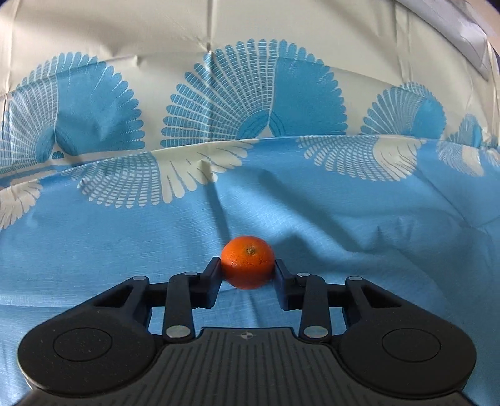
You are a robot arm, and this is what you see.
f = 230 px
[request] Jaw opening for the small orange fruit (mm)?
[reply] 30 millimetres.
